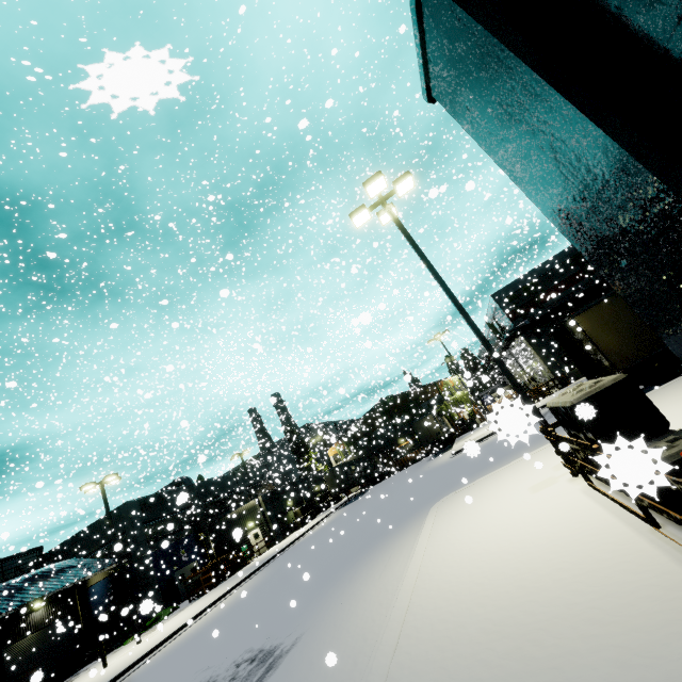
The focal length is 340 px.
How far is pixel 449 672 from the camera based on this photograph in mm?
4059

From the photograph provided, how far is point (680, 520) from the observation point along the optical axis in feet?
11.6

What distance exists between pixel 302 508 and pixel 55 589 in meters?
21.8

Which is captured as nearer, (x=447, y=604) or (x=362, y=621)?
(x=447, y=604)

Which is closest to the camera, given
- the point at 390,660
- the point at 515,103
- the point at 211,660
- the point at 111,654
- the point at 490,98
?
the point at 515,103

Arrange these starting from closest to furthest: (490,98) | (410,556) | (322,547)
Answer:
(490,98) → (410,556) → (322,547)

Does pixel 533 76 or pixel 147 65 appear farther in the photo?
pixel 533 76

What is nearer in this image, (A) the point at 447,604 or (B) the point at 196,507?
(A) the point at 447,604

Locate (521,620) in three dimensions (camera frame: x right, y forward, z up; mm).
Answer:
(2264, 4273, -3506)

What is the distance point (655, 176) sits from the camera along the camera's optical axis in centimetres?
145

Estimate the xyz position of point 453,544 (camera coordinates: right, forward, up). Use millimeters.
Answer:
(2674, 8109, -4828)

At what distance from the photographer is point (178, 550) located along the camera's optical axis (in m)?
33.8

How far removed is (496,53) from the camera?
189cm

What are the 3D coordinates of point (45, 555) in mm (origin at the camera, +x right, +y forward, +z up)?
(-29918, 34500, -21724)

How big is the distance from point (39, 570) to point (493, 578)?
41.9 m

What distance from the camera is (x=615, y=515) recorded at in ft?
17.9

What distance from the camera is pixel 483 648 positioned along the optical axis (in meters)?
4.14

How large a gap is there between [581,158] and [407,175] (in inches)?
414

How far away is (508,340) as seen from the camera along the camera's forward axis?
1342 inches

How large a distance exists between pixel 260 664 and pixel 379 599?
329 cm

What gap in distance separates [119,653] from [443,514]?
24539mm

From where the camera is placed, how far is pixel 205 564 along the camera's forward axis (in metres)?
35.5

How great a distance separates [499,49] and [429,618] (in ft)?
23.2
